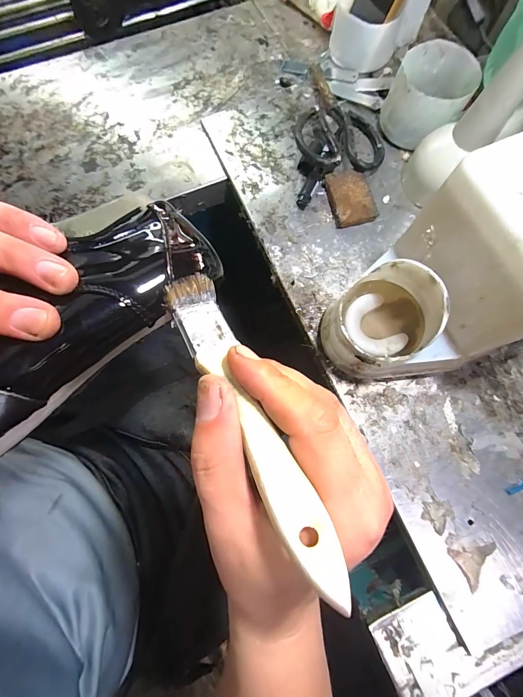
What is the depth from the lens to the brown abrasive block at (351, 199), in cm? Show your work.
Opposite edges: (342, 171), (358, 225)
Real size across the view ≈ 6.8 cm
Size in pixels = √((358 - 342)² + (225 - 171)²) = 56 px
Focal length ≈ 310 px
Distance from the camera = focal length × real size / size in pixels = 310 × 6.8 / 56 = 37.6 cm
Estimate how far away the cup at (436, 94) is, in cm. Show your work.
Opposite edges: (460, 45), (393, 145)
Real size across the view ≈ 14.5 cm
Size in pixels = √((460 - 393)² + (145 - 45)²) = 120 px
Distance from the camera = focal length × real size / size in pixels = 310 × 14.5 / 120 = 37.5 cm
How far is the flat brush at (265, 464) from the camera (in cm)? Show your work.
Opposite edges: (179, 280), (350, 617)
Real size across the view ≈ 16.1 cm
Size in pixels = √((350 - 179)² + (617 - 280)²) = 378 px
Distance from the camera = focal length × real size / size in pixels = 310 × 16.1 / 378 = 13.2 cm
